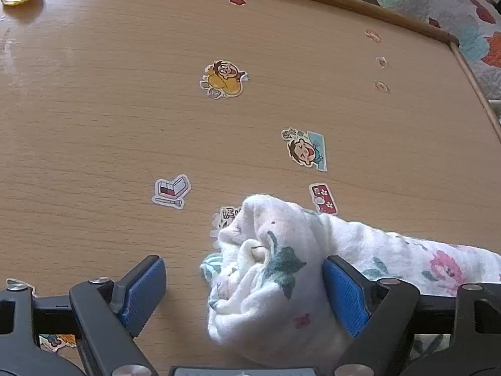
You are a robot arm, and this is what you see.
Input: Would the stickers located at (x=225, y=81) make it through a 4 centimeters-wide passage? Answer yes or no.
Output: yes
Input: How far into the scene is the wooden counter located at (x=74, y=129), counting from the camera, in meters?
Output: about 0.188 meters
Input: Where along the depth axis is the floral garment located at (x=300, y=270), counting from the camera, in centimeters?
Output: about 12.8 centimeters
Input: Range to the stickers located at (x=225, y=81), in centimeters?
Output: about 23.7 centimeters
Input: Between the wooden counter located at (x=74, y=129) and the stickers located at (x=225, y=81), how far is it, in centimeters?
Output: about 10.0 centimeters
